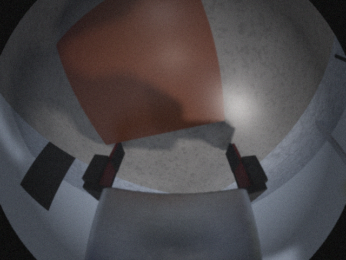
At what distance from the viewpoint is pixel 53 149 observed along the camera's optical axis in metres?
1.25

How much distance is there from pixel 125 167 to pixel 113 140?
0.170 ft

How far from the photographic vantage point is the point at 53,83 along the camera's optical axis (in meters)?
0.07

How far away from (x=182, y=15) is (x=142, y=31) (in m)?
0.02

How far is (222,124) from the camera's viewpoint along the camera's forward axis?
3.49 inches

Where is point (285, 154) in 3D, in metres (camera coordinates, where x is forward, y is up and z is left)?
(1.376, -0.442, -2.016)

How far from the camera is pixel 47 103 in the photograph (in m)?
0.08

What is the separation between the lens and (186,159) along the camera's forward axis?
115 millimetres

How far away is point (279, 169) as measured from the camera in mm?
1668

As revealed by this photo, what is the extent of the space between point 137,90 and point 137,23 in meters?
0.04

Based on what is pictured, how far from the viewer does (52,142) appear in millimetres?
117

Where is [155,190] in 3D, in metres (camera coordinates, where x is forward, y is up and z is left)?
(2.006, -1.159, 0.325)

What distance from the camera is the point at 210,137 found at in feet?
0.32

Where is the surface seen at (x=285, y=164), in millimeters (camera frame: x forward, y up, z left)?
(1569, -725, -2381)

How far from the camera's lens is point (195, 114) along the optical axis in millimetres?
77

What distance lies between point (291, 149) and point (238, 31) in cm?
246.9
